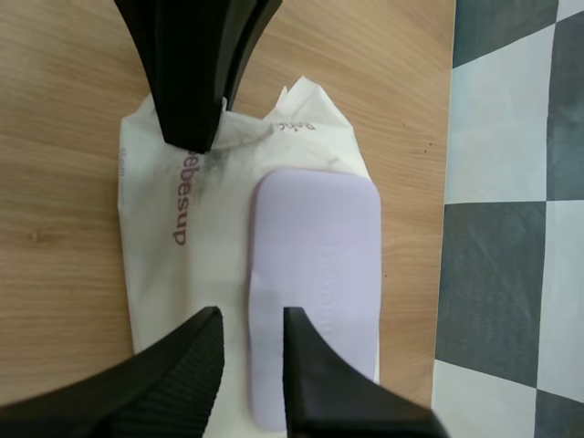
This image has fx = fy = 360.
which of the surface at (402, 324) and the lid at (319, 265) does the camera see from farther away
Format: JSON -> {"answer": "surface at (402, 324)"}
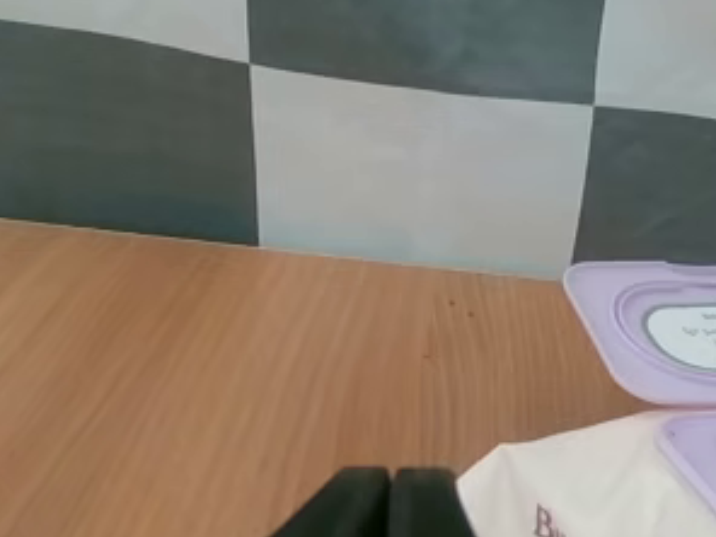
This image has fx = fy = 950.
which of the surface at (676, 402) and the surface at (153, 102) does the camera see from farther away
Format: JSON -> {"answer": "surface at (153, 102)"}
